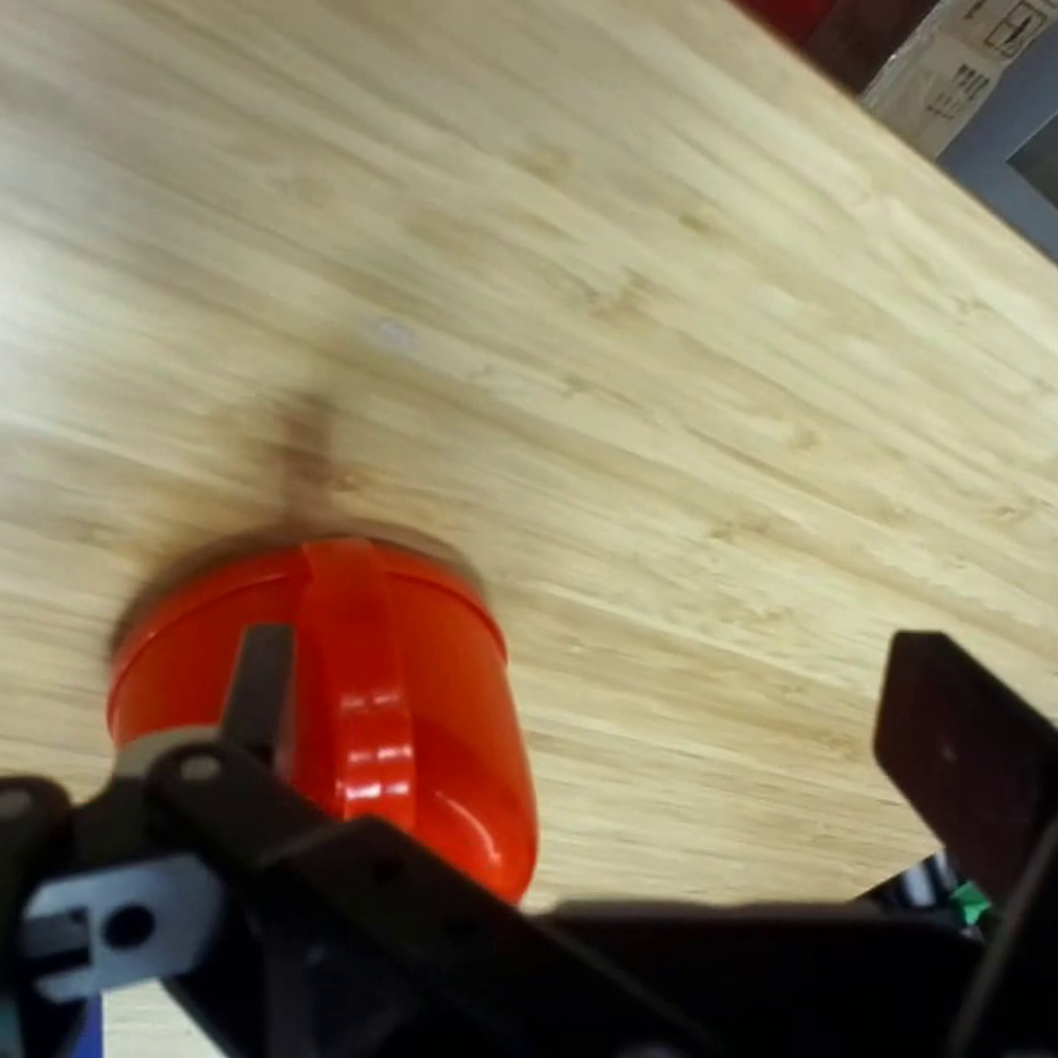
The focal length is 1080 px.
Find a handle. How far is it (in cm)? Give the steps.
Pixel: (344, 622)
Edge pixels: (320, 693), (403, 679)
Size in the image = √((403 − 320)² + (693 − 679)²) = 84 px
Physical size ≈ 1.6 cm
Distance = focal length × physical size ÷ size in the image = 1080 × 1.6 ÷ 84 = 20.6 cm
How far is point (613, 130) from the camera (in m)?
0.202
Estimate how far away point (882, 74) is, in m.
1.058
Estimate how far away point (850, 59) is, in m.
1.106
